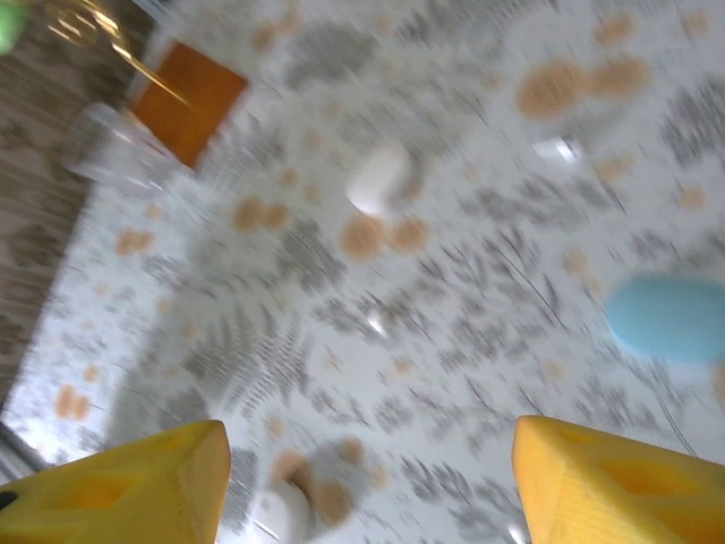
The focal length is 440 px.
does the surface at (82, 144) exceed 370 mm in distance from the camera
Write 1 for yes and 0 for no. 1
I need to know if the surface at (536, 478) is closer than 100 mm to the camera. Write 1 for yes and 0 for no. 1
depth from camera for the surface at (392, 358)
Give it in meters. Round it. Its depth is about 0.32 m.
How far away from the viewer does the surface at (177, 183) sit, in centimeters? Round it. About 53 cm.
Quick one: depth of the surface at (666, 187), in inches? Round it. Roughly 10 in.
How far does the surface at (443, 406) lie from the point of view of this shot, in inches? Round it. Estimated at 11 in.
